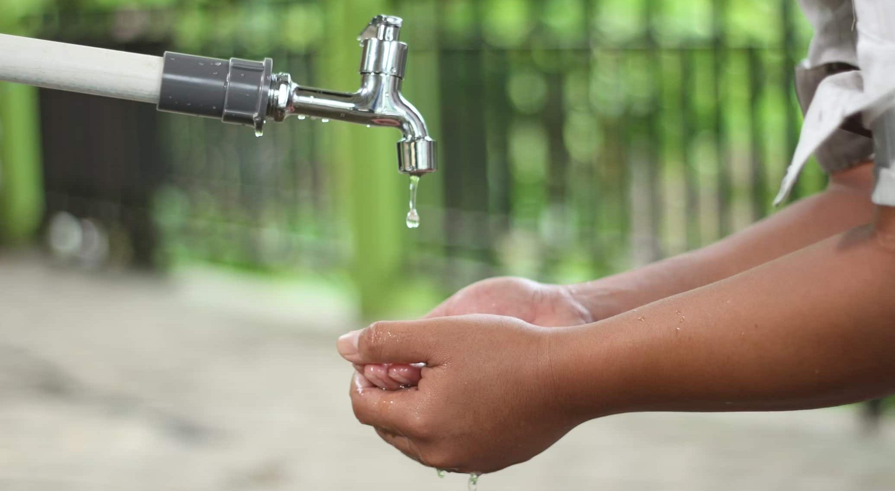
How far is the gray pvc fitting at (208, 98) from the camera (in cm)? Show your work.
Opposite edges: (160, 82), (268, 98)
Actual span ≈ 4.9 cm
Span in pixels = √((268 - 160)² + (98 - 82)²) = 109 px
Focal length ≈ 2450 px
Distance from the camera = focal length · actual span / span in pixels = 2450 · 4.9 / 109 = 110.1 cm
